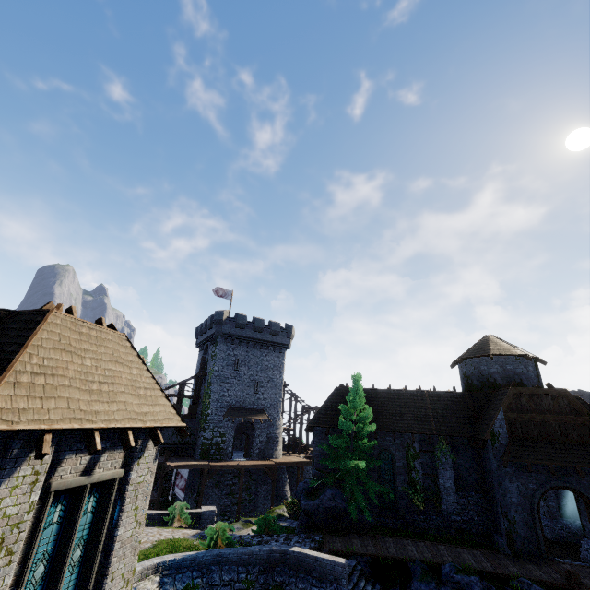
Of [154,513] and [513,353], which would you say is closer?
[154,513]

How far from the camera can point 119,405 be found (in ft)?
30.4

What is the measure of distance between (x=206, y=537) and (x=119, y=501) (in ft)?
33.6

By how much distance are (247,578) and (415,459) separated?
13645 mm

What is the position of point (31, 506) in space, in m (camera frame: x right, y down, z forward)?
(-6.01, 4.83, 6.74)

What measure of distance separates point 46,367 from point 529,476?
950 inches

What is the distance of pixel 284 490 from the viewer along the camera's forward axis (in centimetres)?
3469

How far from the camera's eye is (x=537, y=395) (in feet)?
61.6

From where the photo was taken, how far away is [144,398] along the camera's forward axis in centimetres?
1052

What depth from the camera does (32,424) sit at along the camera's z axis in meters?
6.61

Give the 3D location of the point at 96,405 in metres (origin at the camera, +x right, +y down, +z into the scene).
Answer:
(-5.71, 3.17, 8.48)

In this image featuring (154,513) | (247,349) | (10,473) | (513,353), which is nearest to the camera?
(10,473)

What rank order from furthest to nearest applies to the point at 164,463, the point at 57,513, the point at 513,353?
1. the point at 164,463
2. the point at 513,353
3. the point at 57,513

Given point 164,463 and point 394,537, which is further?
point 164,463

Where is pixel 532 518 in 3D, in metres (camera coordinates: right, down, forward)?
(13.37, 12.59, 16.61)

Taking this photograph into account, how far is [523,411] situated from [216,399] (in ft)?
96.2

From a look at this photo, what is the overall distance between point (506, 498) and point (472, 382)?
8467 mm

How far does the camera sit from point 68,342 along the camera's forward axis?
890 cm

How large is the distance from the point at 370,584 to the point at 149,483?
11.6m

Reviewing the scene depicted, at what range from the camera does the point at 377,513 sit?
20875mm

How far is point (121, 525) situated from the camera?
904 centimetres

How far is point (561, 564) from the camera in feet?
51.4

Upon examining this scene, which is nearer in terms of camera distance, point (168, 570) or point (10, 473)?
point (10, 473)
